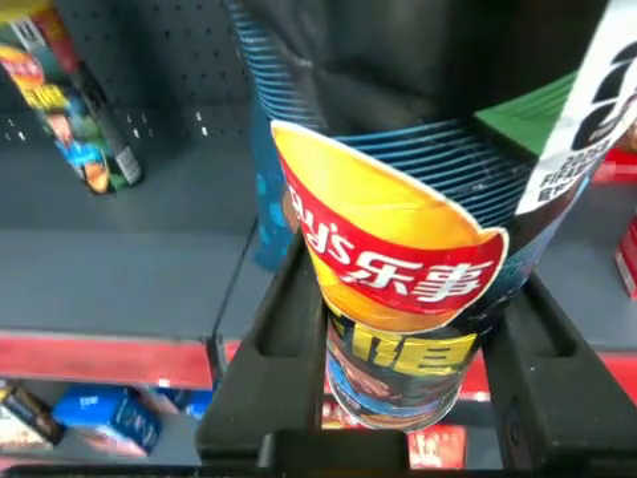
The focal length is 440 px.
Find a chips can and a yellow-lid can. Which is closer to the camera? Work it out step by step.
Chips can: at (398, 252), depth ≈ 6.5 cm
Yellow-lid can: at (55, 92), depth ≈ 41.0 cm
Depths: 6.5 < 41.0
Answer: chips can
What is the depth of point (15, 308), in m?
0.383
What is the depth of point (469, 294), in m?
0.074
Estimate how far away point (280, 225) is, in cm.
33.1
